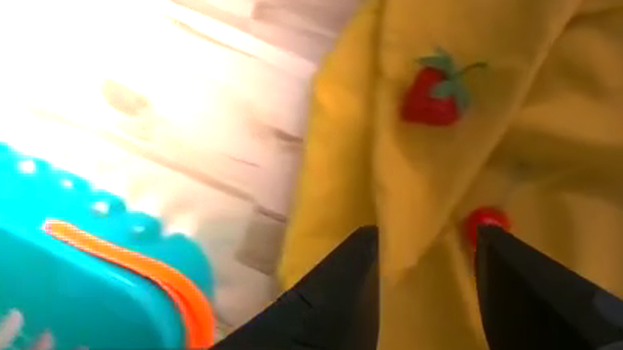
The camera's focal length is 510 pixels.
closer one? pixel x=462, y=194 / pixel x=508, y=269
pixel x=508, y=269
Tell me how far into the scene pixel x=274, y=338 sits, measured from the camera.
0.063 m
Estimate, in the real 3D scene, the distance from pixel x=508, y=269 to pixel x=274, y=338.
0.040 m
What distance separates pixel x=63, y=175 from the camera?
0.339 m
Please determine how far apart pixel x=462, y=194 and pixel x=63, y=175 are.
0.246 m
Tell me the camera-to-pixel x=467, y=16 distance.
0.256 m
